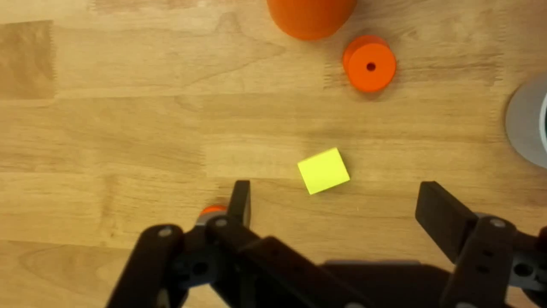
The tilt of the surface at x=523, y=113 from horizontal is 77°.
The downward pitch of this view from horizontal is 78°.
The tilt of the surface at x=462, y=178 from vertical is 90°.
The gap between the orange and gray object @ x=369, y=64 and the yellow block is 4.8 centimeters.
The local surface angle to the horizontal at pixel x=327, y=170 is 1°.
